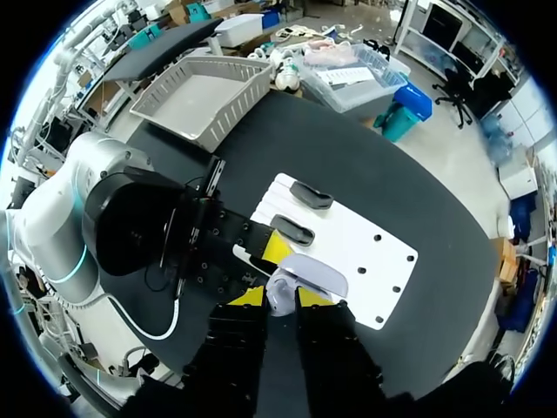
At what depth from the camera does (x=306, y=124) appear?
336 mm

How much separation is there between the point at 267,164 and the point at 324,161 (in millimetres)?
103

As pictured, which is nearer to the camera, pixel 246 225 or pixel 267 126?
pixel 246 225

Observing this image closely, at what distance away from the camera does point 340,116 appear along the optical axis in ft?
1.101

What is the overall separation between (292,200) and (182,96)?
462mm

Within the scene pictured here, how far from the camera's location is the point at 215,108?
0.364 m

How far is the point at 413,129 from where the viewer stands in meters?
1.146

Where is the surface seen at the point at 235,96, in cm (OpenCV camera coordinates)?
(-8.4, -21.9, 26.8)

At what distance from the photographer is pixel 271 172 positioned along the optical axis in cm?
31.9

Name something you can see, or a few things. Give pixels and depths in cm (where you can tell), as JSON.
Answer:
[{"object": "grey basket", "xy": [204, 99], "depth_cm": 37.5}, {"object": "white board", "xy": [365, 248], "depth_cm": 27.6}, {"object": "open white earbud case", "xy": [300, 277]}]

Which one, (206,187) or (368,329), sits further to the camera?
(368,329)

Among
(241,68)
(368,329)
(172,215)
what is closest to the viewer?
(172,215)

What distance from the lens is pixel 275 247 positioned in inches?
4.93

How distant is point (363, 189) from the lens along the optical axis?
30.2cm

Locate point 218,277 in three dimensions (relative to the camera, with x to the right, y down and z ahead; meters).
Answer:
(-0.050, 0.046, 0.133)

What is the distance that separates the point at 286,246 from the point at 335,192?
20.8 centimetres

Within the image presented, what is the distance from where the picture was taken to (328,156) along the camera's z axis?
0.318 metres

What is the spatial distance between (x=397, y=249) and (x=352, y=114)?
0.480 m
